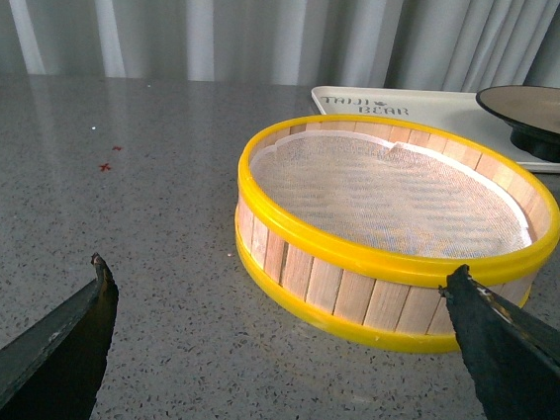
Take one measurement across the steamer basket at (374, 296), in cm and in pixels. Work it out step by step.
Actual size: about 17.7 cm
Edge pixels: (240, 193), (536, 272)
Size in the image = sqrt((536 - 240)^2 + (272 - 193)^2) = 306 px
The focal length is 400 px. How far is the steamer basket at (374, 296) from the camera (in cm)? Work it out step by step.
Distance = focal length * actual size / size in the image = 400 * 17.7 / 306 = 23.1 cm
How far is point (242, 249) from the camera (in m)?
0.28
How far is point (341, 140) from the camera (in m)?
0.38
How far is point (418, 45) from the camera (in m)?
0.68
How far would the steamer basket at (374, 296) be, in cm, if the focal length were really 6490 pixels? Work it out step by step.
Distance = focal length * actual size / size in the image = 6490 * 17.7 / 306 = 375.4 cm
